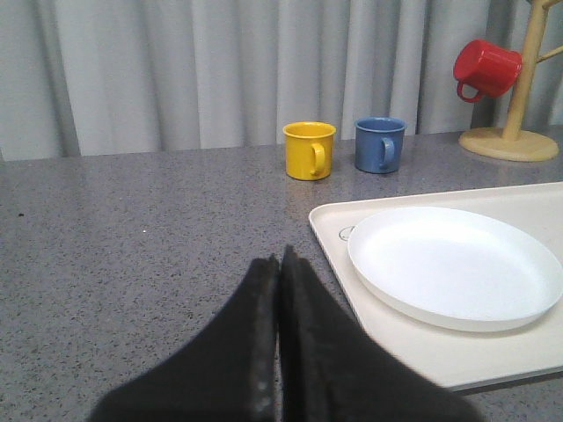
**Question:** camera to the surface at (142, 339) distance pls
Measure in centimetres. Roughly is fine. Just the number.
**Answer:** 34

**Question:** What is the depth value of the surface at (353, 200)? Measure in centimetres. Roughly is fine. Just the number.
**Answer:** 57

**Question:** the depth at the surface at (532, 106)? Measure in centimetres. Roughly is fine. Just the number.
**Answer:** 84

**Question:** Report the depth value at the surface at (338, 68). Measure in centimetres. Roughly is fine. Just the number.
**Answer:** 77

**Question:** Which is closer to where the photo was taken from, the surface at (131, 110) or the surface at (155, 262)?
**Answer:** surface at (155, 262)

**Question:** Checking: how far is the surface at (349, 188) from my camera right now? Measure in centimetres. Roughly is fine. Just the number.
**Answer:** 60

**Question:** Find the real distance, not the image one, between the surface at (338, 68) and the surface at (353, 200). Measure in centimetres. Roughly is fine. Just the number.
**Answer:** 31

